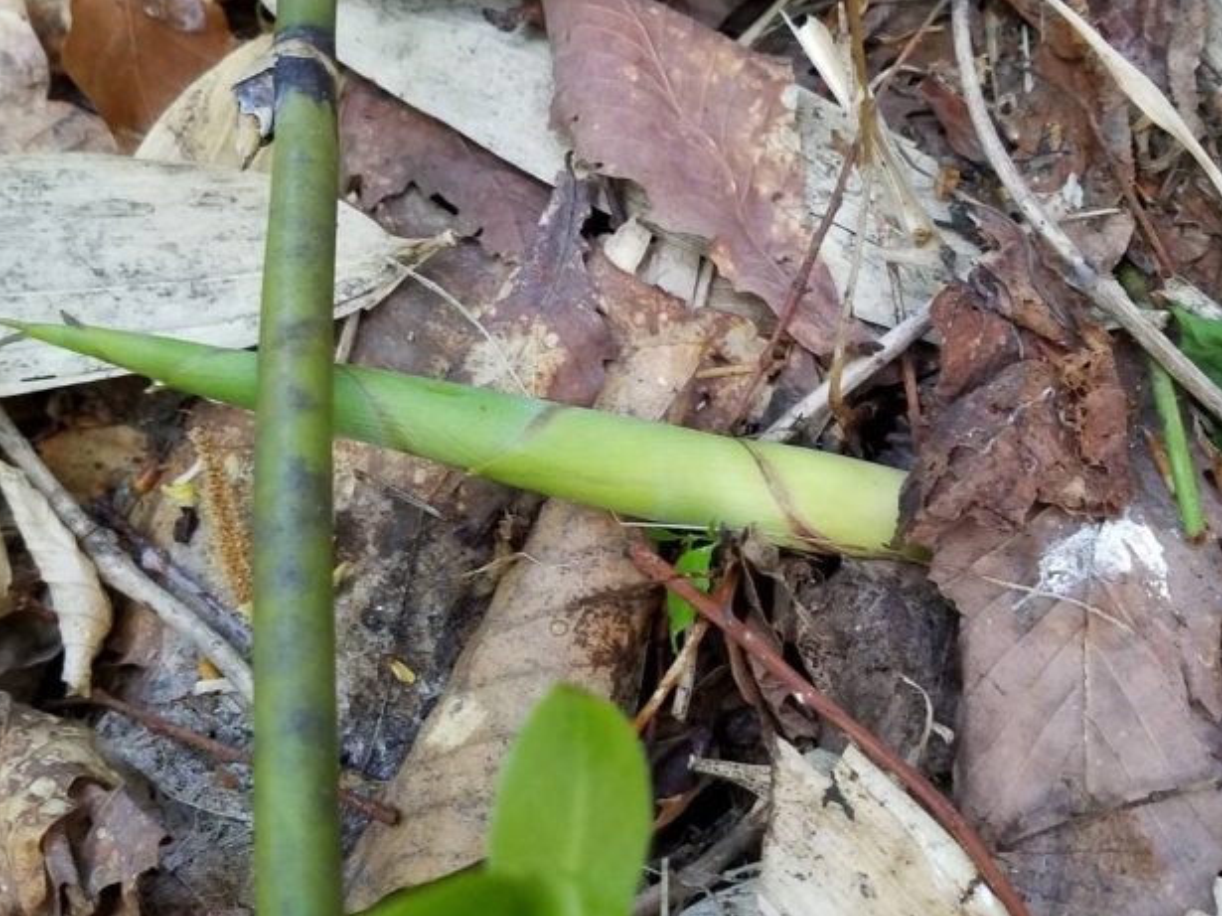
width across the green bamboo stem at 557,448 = 12 millimeters
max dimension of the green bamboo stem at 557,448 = 121 millimeters
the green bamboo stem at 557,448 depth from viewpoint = 252 millimeters
